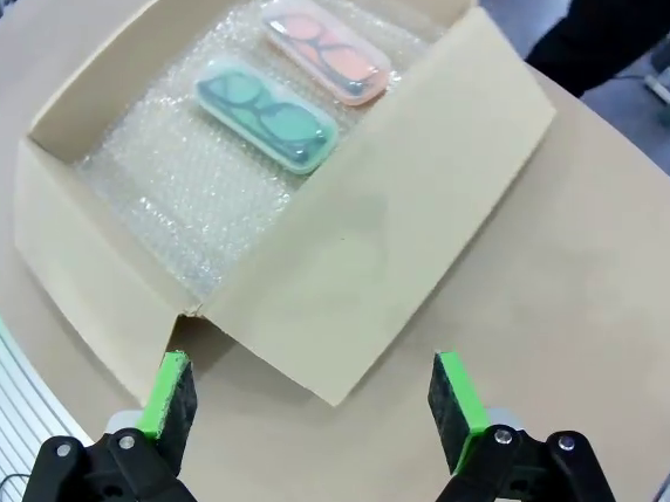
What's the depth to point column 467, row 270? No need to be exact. 14 in
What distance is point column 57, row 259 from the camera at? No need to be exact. 12 in
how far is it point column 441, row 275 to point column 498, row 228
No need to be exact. 3 in
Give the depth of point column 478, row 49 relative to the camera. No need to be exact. 12 in
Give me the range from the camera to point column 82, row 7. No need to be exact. 19 in
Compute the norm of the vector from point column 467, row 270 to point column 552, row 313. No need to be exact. 4 in
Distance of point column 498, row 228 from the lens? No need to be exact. 15 in
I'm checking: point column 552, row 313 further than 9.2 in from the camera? yep
